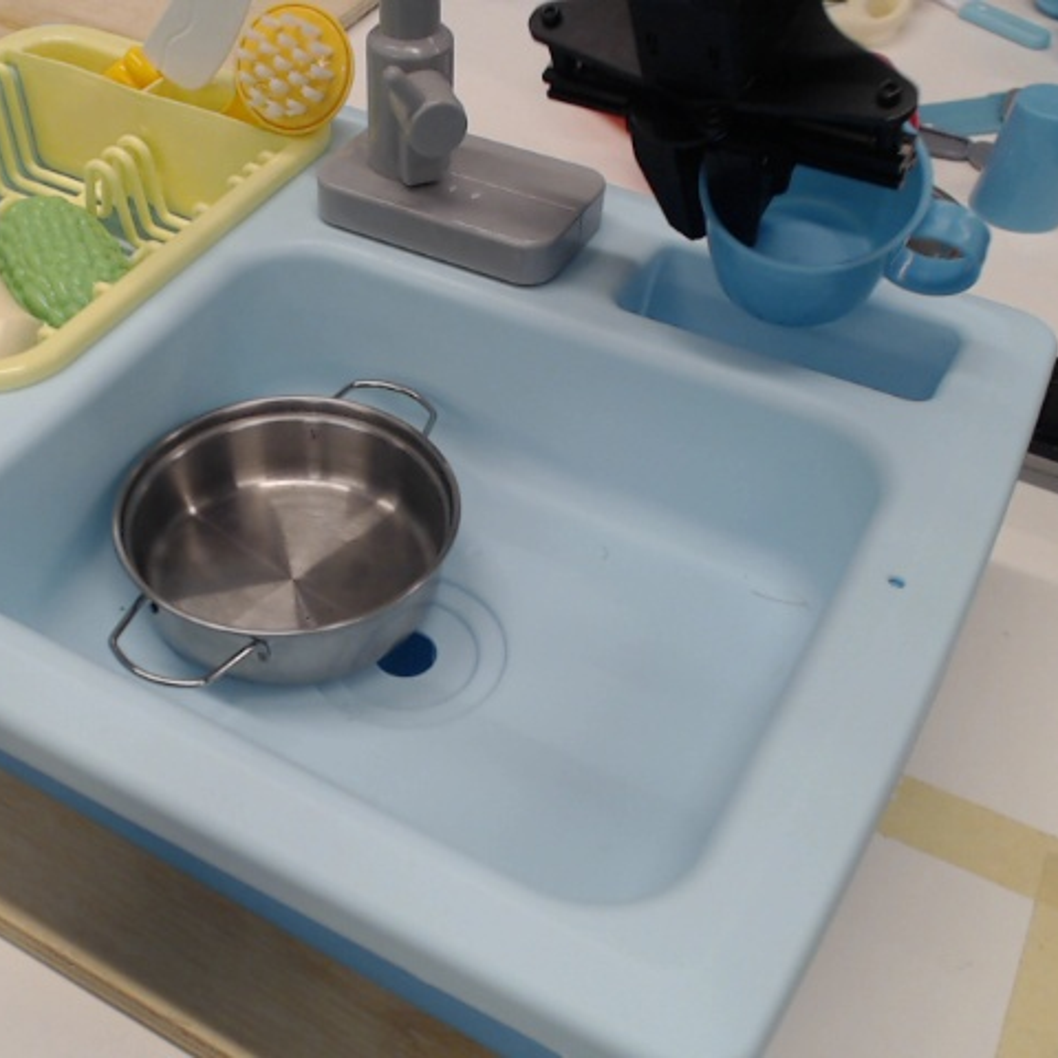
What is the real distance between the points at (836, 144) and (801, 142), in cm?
0.9
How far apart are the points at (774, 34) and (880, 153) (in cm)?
3.9
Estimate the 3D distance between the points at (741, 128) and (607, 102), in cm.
4.0
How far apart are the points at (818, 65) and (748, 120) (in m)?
0.03
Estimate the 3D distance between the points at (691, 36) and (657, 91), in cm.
2.6
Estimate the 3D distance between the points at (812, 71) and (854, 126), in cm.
2.1
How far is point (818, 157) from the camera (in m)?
0.34
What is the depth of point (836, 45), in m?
0.33
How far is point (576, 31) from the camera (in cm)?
35.2
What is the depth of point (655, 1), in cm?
29.6
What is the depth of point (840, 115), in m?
0.32
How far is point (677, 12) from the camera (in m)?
0.31
